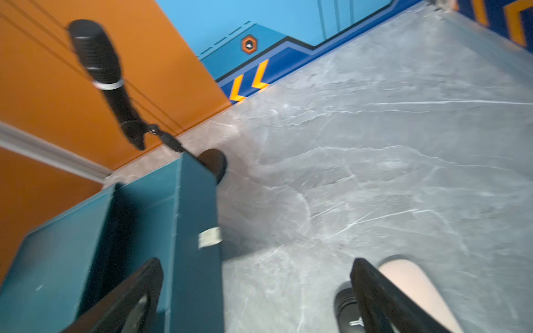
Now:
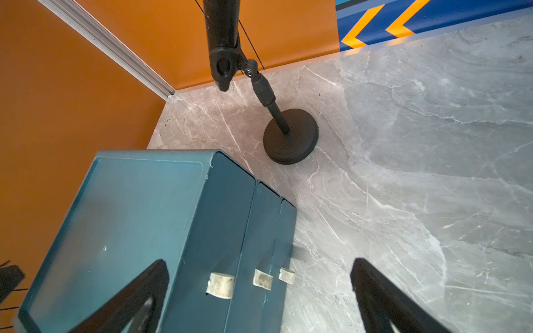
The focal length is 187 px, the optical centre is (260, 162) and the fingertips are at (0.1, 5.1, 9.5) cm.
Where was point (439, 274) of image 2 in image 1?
[306, 213]
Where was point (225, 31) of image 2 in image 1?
[123, 111]
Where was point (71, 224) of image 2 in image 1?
[8, 287]
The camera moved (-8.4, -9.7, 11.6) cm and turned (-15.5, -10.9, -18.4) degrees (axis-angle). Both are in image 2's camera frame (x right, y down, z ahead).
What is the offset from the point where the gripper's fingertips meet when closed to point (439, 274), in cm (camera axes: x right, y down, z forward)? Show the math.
In image 1: (306, 213)
Lens distortion: small
Corrected for the turn = (306, 213) rotated by (15.5, 10.9, 18.4) degrees = (331, 181)
Parallax in x = 331 - 439 = -108 px
Pixels from centre = 331 - 260 = 71 px
Depth = (focal length * move right - pixels from centre * move ahead) / parallax = (187 * (-8.4) - 71 * 11.6) / (-108) = (-1570.8 - 823.6) / (-108) = -2394.4 / (-108) = 22.2 cm
Right of the camera: about 21.3 cm
Down from the camera: about 12.4 cm
Offset = (right, down, depth) - fingertips = (21.3, 12.4, 22.2) - (0.1, 5.1, 9.5) = (21.2, 7.3, 12.7) cm
Is that point where the fingertips would close? no
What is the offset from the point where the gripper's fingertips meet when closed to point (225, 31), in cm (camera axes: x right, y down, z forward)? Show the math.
In image 1: (123, 111)
Lens distortion: small
Corrected for the turn = (123, 111) rotated by (15.5, 10.9, 18.4) degrees = (187, 22)
Parallax in x = 187 - 225 = -38 px
Pixels from centre = 187 - 260 = -73 px
Depth = (focal length * move right - pixels from centre * move ahead) / parallax = (187 * (-8.4) - (-73) * 11.6) / (-38) = (-1570.8 - (-846.8)) / (-38) = -724 / (-38) = 19.1 cm
Right of the camera: about -3.6 cm
Down from the camera: about -12.5 cm
Offset = (right, down, depth) - fingertips = (-3.6, -12.5, 19.1) - (0.1, 5.1, 9.5) = (-3.7, -17.6, 9.6) cm
Is that point where the fingertips would close? no
